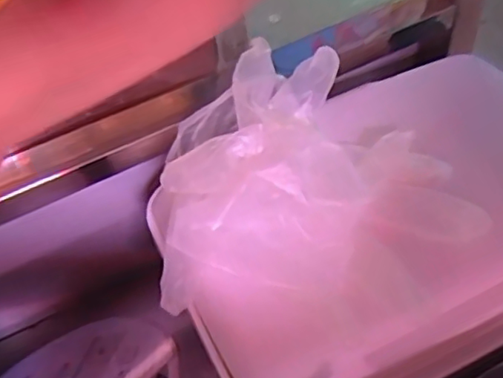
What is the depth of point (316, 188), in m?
0.330
